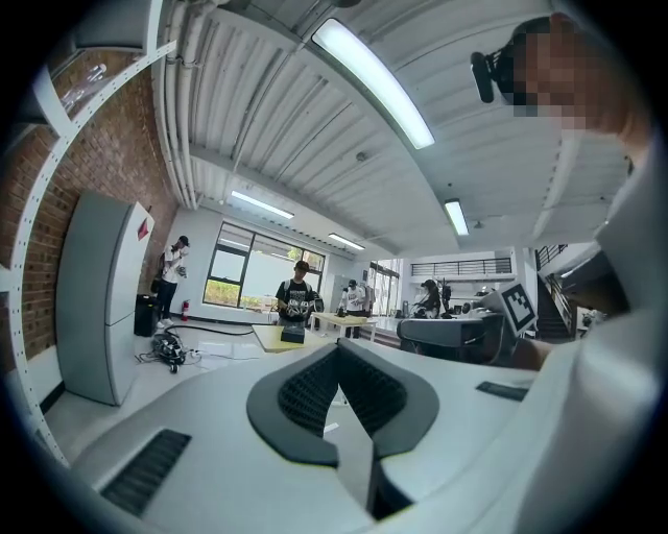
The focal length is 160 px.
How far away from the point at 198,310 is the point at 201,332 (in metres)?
0.805

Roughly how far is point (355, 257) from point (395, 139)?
13.598 ft

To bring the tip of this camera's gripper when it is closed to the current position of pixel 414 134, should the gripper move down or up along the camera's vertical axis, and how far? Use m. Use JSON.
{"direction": "up", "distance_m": 1.067}

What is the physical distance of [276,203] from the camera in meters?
3.047

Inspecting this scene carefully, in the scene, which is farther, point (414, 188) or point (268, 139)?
point (414, 188)

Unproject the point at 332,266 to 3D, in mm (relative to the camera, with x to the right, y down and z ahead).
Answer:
(-85, 50, 5138)

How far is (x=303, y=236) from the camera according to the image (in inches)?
179.33

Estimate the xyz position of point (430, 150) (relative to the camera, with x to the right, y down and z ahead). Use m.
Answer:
(1.053, -1.265, 1.359)

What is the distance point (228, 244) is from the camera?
11.380 ft

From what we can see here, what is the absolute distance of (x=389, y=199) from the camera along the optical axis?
242.1cm

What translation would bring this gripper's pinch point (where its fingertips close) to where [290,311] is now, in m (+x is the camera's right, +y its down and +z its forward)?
(-0.513, 0.477, 1.614)

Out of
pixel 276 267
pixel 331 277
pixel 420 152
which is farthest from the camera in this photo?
pixel 331 277

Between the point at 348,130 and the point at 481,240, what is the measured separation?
376.5 cm

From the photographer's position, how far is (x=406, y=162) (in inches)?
55.69

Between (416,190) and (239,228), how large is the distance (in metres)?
4.019

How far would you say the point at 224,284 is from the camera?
11.053 feet

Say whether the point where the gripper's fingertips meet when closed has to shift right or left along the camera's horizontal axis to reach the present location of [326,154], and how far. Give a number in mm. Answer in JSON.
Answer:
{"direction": "left", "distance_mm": 118}

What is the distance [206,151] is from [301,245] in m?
3.407

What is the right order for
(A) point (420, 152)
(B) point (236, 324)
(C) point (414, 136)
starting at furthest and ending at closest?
(B) point (236, 324) > (A) point (420, 152) > (C) point (414, 136)

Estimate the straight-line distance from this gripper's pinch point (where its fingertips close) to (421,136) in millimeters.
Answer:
1500

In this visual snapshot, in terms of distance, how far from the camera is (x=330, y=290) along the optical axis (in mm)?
4878

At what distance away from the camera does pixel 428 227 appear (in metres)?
3.009

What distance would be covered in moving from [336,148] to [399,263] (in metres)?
4.441

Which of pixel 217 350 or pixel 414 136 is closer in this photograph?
pixel 414 136

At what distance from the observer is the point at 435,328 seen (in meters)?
0.150

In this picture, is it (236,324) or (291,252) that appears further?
(291,252)

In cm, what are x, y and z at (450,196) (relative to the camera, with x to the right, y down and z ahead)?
(173.8, -103.4, 196.3)
